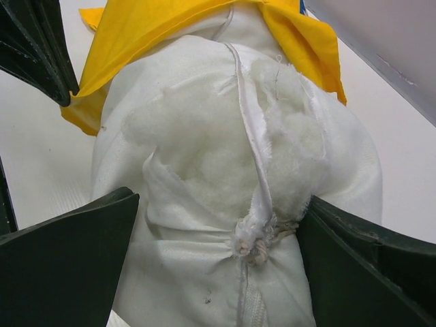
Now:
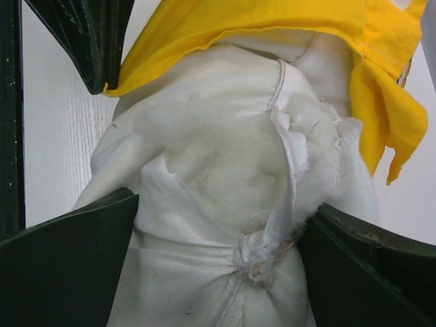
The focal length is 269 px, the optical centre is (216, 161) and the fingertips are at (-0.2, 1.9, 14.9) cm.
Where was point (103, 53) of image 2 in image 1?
[56, 68]
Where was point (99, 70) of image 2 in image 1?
[60, 82]
